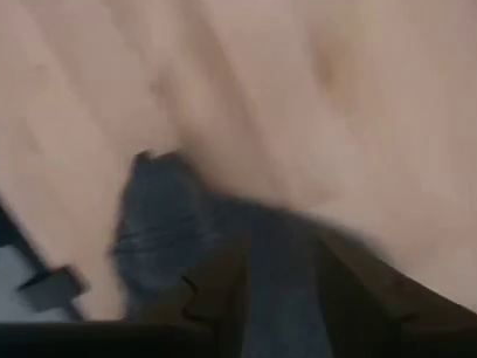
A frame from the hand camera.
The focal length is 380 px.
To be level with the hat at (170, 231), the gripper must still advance 9.3 centimeters.
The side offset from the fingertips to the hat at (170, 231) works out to 5.5 centimeters left.
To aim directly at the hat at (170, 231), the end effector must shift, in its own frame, down.
